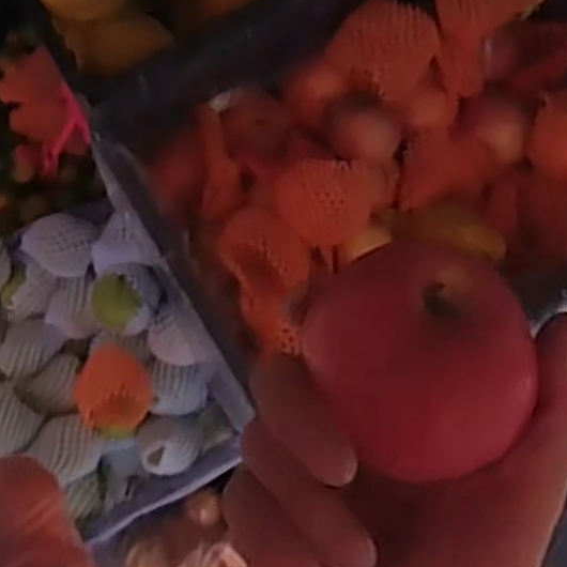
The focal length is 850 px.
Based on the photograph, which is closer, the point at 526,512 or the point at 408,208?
the point at 526,512

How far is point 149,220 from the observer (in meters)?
0.715

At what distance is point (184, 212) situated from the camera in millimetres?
798

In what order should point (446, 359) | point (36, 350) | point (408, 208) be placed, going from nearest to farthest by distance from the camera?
point (446, 359)
point (408, 208)
point (36, 350)

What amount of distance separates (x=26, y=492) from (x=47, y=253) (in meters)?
0.429

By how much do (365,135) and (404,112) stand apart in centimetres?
4.7

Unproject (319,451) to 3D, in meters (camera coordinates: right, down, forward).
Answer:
(0.010, 0.049, 0.263)

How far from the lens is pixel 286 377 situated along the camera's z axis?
28.0cm

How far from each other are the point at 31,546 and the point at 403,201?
1.522 ft

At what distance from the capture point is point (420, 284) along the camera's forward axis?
26.8cm

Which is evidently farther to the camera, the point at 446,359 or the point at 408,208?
the point at 408,208

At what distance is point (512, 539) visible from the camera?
0.914 feet

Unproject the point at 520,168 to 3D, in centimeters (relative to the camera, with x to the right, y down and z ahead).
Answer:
(22.6, -11.3, 83.7)

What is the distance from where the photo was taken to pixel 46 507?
0.633 m

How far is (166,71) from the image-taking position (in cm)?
73.3

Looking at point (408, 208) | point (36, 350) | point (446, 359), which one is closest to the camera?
point (446, 359)

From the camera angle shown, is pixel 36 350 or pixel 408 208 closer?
pixel 408 208

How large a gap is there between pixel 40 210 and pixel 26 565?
24.03 inches

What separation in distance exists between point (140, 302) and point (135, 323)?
2.6 cm

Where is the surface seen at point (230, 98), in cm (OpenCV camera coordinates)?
(-5.3, -18.6, 83.7)

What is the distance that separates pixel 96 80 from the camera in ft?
2.360

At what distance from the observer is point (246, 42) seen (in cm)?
73.3

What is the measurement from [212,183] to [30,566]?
1.155ft
